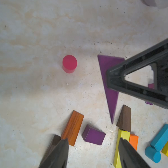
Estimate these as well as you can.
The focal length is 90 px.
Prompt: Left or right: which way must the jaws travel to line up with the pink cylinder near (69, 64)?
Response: left

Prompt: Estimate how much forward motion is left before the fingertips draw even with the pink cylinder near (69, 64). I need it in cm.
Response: 13.1

